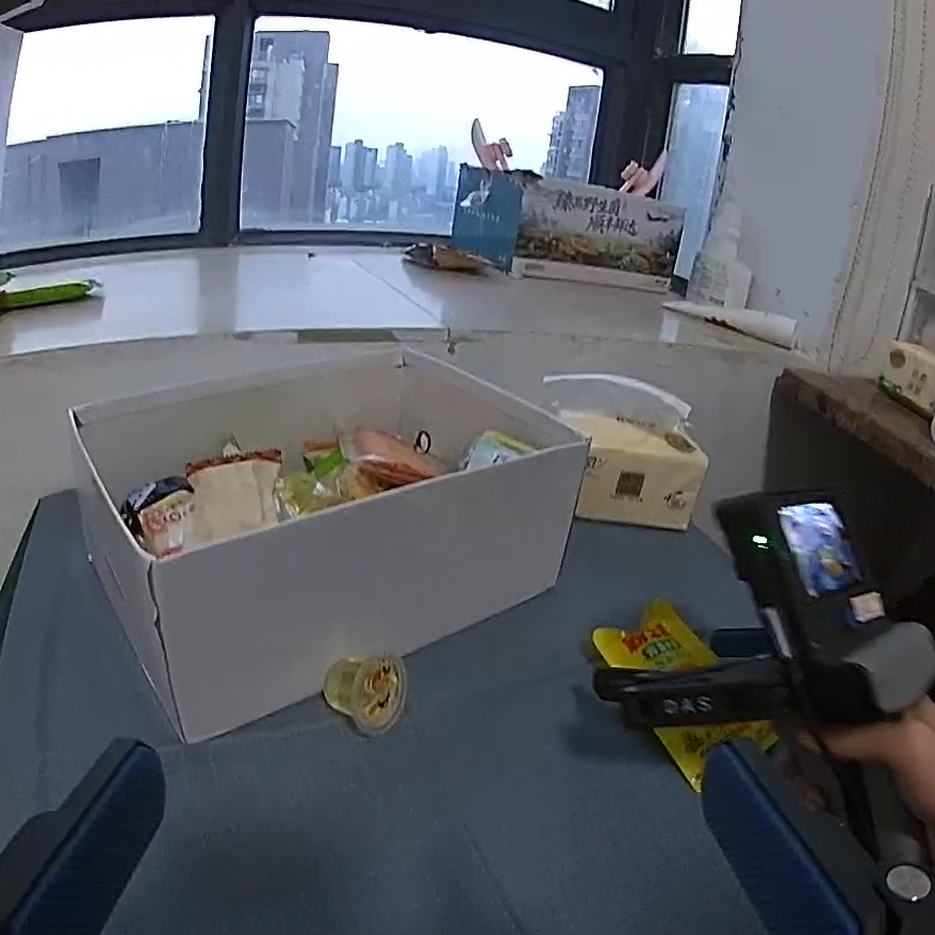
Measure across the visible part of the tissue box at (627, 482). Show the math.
Actual size ≈ 8.8 cm
Edge pixels: (623, 522), (635, 423)
Apparent size = √((635 − 623)² + (522 − 423)²) = 100 px
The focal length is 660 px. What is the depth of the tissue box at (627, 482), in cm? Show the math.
Depth = focal length × actual size / apparent size = 660 × 8.8 / 100 = 58.1 cm
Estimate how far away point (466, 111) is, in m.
0.959
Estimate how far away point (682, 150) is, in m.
0.974
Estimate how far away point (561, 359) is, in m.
0.635
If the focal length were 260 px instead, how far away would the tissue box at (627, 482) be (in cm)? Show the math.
Depth = focal length × actual size / apparent size = 260 × 8.8 / 100 = 22.9 cm
